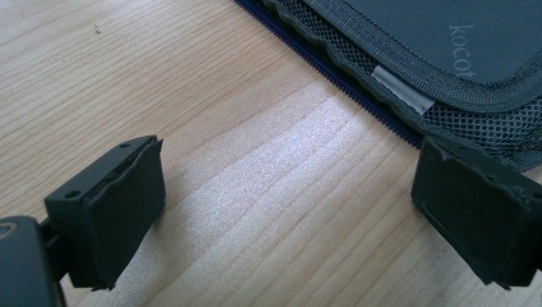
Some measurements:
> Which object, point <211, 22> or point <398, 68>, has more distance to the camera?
Point <211, 22>
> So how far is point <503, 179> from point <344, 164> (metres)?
0.049 metres
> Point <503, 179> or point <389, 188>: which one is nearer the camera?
Point <503, 179>
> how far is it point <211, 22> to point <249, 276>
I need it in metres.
0.113 metres
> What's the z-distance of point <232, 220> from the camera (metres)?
0.095 metres
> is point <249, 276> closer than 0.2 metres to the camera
Yes
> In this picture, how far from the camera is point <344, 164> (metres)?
0.103 metres
